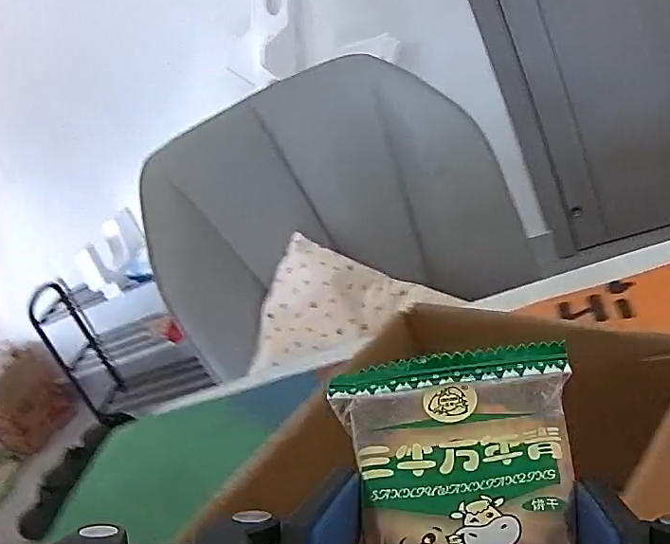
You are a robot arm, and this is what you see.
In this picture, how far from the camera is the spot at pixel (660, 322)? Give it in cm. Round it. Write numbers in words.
Forty-one centimetres
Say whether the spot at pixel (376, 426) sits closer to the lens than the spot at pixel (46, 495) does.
Yes
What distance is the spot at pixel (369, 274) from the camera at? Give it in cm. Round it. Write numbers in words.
Ninety-three centimetres
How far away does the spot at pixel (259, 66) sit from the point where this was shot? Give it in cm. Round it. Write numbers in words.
One hundred seventy-nine centimetres
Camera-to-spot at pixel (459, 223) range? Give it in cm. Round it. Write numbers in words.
Ninety-four centimetres
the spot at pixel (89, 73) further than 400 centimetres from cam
No
